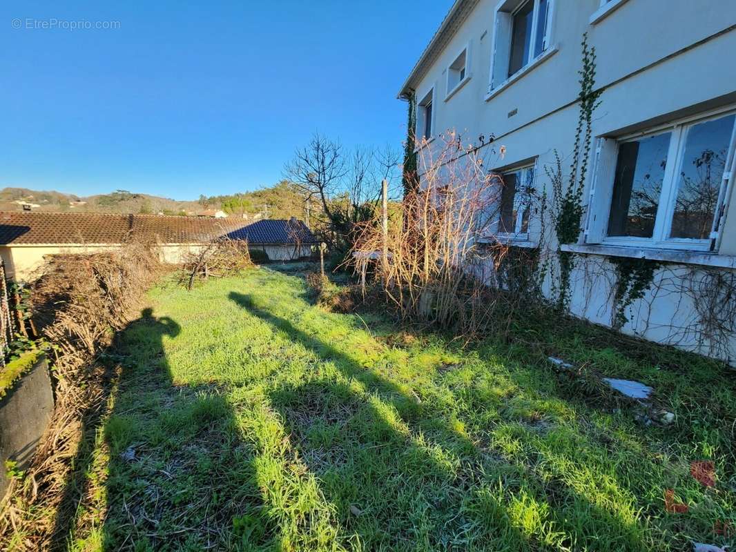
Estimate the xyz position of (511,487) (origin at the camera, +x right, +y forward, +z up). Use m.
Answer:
(0.90, 1.87, -1.33)

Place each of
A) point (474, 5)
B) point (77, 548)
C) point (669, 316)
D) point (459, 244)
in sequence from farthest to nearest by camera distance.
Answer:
1. point (474, 5)
2. point (459, 244)
3. point (669, 316)
4. point (77, 548)

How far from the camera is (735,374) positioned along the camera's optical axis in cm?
274

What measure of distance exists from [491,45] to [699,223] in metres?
5.33

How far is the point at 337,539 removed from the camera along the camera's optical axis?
1.60 meters

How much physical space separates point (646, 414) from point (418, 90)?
11978 mm

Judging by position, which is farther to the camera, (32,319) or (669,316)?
(669,316)

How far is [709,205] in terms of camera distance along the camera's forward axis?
3027 millimetres

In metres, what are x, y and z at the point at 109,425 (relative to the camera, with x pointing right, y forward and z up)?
(-2.18, 2.50, -1.26)

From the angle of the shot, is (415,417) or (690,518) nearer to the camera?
(690,518)

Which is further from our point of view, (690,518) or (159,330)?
(159,330)

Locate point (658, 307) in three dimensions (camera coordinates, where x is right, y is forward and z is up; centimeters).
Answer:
(328, 335, -36)

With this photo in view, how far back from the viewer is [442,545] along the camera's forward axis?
1556mm

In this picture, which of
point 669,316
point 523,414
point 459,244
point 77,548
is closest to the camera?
point 77,548

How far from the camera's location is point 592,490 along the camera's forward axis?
1.79 meters

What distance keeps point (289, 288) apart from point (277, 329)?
4194 millimetres

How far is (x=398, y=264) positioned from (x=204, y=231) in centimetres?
2911

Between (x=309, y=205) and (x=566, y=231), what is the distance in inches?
534

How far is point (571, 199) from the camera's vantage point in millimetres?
4367

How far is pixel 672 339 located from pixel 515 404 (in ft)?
6.98

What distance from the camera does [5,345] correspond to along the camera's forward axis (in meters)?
2.16

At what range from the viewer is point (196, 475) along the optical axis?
204cm

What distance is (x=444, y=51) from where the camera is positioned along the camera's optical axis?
8.68 metres
